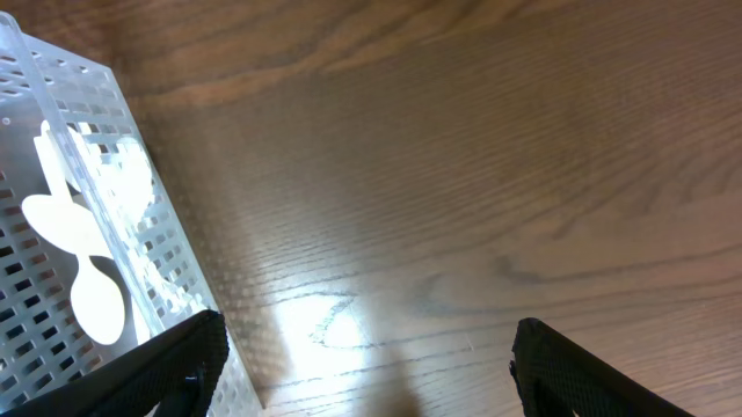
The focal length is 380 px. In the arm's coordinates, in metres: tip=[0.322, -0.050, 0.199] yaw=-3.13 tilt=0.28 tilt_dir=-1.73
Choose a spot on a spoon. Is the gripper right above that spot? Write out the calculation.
Spoon: at (96, 299)
Going straight down, the gripper lands at: (356, 210)
Gap right in the image ≈ -0.210 m
Gap up in the image ≈ -0.072 m
Image right, in the arm's axes = (cos(yaw), sin(yaw)) = (cos(-3.13), sin(-3.13)) = (-1.000, -0.012)
Image up, in the arm's axes = (-sin(yaw), cos(yaw)) = (0.012, -1.000)
Move = gap right × image right + gap up × image up = -0.210 × (-1.000, -0.012) + (-0.072) × (0.012, -1.000) = (0.209, 0.075) m
Goal = tip + move = (0.322, -0.050) + (0.209, 0.075) = (0.531, 0.025) m
Length of the move = √(0.209² + 0.075²) = 0.222 m
Lined up (within 0.02 m)? 0.222 ≥ 0.02, so no
